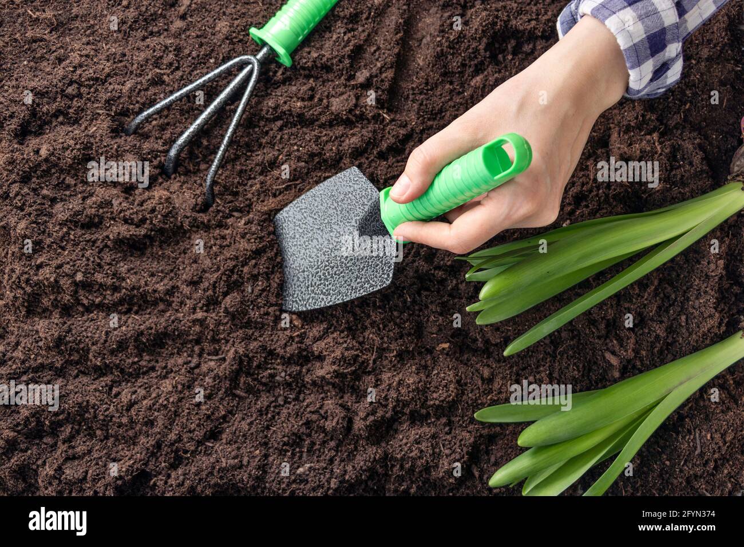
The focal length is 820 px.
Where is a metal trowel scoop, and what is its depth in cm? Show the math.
Position in the image: (367, 220)
Opposite edges: (285, 272), (528, 144)
Size in pixels = √((528 − 285)² + (272 − 144)²) = 275 px
Physical size ≈ 15.9 cm
Distance = focal length × physical size ÷ size in pixels = 820 × 15.9 ÷ 275 = 47.4 cm
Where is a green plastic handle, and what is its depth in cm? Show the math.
Position in the image: (460, 181)
Opposite edges: (382, 221), (530, 146)
Size in pixels = √((530 − 382)² + (221 − 146)²) = 166 px
Physical size ≈ 7.5 cm
Distance = focal length × physical size ÷ size in pixels = 820 × 7.5 ÷ 166 = 37.0 cm
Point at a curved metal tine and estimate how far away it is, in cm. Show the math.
Position in the image: (230, 133)
Opposite edges: (208, 208), (257, 59)
Size in pixels = √((257 − 208)² + (208 − 59)²) = 157 px
Physical size ≈ 9.3 cm
Distance = focal length × physical size ÷ size in pixels = 820 × 9.3 ÷ 157 = 48.6 cm
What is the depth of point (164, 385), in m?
0.466
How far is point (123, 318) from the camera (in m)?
0.472
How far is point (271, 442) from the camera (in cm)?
46.8
